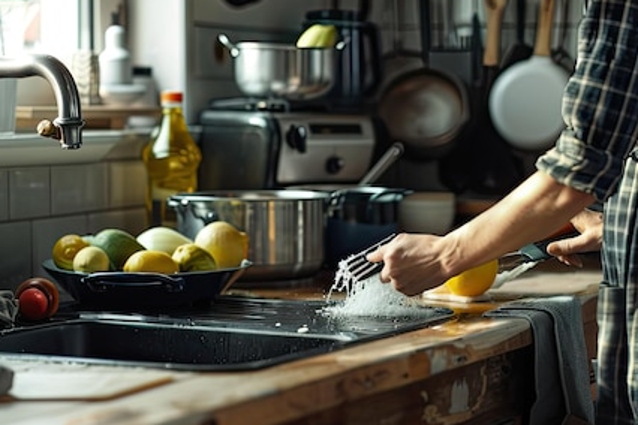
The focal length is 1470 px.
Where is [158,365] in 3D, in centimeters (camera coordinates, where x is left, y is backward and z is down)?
(19, -172, 18)

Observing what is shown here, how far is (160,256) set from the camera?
2.28 m

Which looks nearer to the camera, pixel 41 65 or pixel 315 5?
pixel 41 65

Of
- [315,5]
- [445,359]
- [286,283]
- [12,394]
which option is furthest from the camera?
[315,5]

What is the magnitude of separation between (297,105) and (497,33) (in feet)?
1.96

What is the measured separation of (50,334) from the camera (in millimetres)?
2104

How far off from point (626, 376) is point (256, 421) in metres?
0.61

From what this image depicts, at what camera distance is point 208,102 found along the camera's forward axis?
313 cm

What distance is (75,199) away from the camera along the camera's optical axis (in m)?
2.65

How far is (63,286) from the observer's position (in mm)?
2308

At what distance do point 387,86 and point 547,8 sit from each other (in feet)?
1.35

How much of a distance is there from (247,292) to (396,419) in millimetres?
644

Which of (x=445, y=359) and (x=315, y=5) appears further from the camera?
(x=315, y=5)

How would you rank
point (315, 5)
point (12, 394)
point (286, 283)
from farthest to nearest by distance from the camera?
point (315, 5)
point (286, 283)
point (12, 394)

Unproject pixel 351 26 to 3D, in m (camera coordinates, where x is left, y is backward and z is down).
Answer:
(-0.07, -3.28, -0.42)

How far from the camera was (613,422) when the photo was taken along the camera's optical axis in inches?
76.9

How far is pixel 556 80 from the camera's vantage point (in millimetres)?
3302

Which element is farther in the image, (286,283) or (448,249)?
(286,283)

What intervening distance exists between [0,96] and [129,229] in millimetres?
432

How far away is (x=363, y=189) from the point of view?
9.18ft

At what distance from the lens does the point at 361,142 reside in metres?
3.09

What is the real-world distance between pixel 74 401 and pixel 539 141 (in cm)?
197

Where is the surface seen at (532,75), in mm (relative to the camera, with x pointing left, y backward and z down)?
(-486, -3336, -312)
